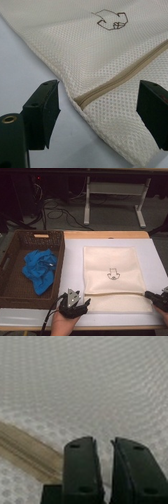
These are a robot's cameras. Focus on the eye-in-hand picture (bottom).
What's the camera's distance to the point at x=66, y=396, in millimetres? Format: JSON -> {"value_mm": 153}
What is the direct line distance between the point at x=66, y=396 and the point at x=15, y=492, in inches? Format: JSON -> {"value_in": 2.4}
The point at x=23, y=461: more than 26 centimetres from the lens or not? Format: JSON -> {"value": false}
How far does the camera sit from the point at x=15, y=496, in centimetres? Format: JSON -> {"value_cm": 10.3}
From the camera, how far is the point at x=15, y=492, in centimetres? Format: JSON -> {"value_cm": 10.4}
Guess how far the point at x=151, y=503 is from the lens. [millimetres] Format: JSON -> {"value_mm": 74}
